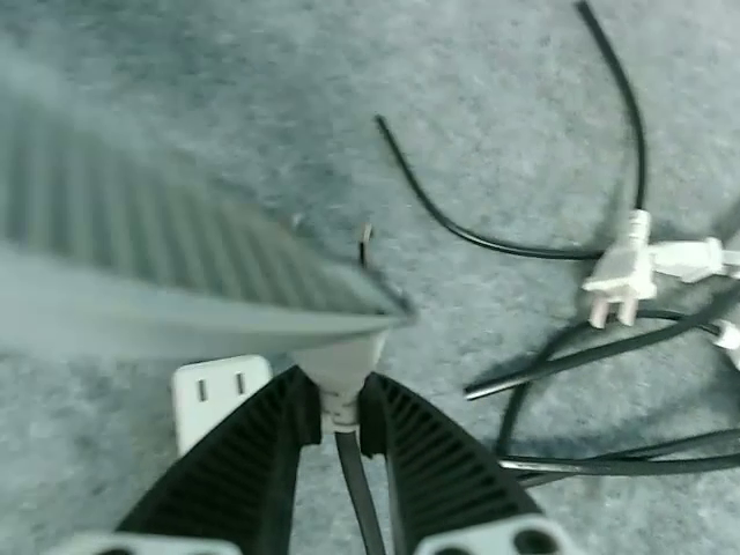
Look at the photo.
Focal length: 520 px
Operator: Give me the depth of the spot at pixel (695,19). Answer in inches.
Robot: 10.9 inches
Operator: Tell me which of the spot at pixel (538,97) and the outlet socket near (217,399) sits nearer to the lens.
Robot: the outlet socket near (217,399)
Operator: The spot at pixel (75,416) is it farther from camera than the spot at pixel (449,435)? Answer yes or no.
Robot: yes
Operator: Camera distance of the spot at pixel (69,464), in inches?
Robot: 6.7 inches
Operator: Estimate how far from the lens the spot at pixel (575,468) is. Answer in inches.
Robot: 7.6 inches
Operator: How far from the camera would you say the spot at pixel (50,64) is, in inches?
Robot: 8.1 inches
Operator: Let me check the distance from the spot at pixel (50,64) to the spot at pixel (575,468). Answer in inches.
Robot: 10.1 inches
